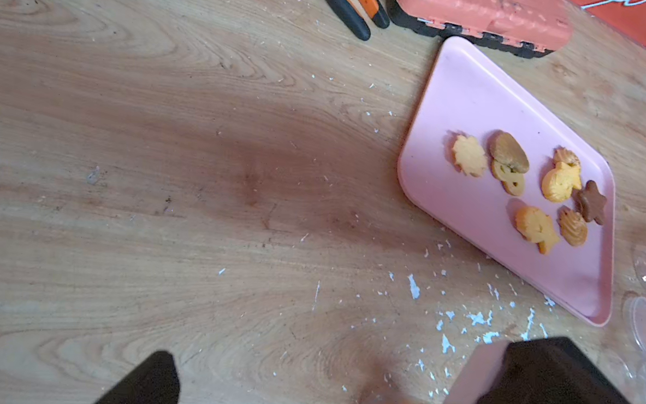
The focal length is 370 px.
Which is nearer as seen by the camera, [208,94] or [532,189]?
[208,94]

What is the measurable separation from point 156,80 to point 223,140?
6.6 centimetres

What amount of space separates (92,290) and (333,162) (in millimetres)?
193

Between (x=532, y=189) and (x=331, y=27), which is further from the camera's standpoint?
(x=532, y=189)

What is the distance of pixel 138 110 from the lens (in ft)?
0.92

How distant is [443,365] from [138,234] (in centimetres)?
26.4

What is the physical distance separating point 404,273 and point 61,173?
268 mm

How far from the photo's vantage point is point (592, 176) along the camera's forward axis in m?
0.47

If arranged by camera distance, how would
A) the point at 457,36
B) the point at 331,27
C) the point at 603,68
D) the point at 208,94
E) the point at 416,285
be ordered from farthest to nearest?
the point at 603,68, the point at 457,36, the point at 331,27, the point at 416,285, the point at 208,94

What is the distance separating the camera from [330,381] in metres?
0.29

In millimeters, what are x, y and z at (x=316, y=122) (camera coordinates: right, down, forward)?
(-5, -69, 333)

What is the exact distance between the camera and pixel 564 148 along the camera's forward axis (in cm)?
44.7

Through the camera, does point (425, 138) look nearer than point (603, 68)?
Yes

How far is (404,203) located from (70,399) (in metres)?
0.27

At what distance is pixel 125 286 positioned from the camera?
0.25 m

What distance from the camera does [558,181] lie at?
1.362 ft

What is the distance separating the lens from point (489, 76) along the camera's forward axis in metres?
0.43

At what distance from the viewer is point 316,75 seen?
344 mm

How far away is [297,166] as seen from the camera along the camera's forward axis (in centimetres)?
31.7

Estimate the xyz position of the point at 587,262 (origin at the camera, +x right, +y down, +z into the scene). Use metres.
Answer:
(0.319, 0.068, 0.425)

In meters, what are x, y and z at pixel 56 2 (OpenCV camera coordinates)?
(-0.195, -0.138, 0.274)

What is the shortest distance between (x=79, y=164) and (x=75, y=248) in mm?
52

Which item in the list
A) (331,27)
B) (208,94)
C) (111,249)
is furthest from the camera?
(331,27)
